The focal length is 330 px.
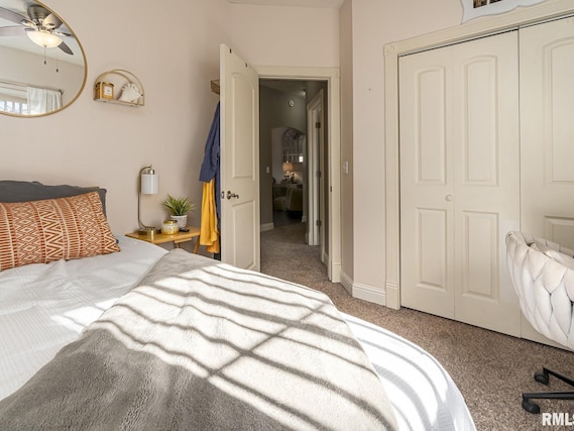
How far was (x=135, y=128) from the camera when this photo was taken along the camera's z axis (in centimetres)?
245

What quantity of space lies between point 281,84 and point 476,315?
5.03 metres

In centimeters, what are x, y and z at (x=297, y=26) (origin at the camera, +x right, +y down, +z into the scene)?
(9, -185, 322)

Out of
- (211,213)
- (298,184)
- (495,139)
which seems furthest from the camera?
(298,184)

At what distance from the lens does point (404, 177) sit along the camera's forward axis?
262cm

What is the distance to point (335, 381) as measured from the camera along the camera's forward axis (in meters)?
0.56

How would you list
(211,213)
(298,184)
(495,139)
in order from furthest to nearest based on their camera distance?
(298,184) → (211,213) → (495,139)

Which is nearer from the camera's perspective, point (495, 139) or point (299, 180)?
point (495, 139)

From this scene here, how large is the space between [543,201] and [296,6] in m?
2.69

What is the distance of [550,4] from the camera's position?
202 cm

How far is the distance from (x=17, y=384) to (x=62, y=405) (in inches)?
8.3

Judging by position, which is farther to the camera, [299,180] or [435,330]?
[299,180]

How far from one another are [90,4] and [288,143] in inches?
212

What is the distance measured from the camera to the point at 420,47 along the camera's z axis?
247 centimetres

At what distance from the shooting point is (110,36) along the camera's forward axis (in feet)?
7.38

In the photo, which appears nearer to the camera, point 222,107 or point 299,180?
point 222,107

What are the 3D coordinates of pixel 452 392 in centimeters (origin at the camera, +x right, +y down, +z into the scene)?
(38, 40, 76)

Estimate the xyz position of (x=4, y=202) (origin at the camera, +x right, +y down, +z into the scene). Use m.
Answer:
(-1.36, -0.06, 1.52)

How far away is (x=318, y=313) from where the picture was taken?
0.83m

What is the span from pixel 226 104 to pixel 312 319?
216 centimetres

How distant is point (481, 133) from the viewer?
90.8 inches

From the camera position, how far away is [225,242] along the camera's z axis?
2620 millimetres

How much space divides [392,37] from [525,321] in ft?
7.32
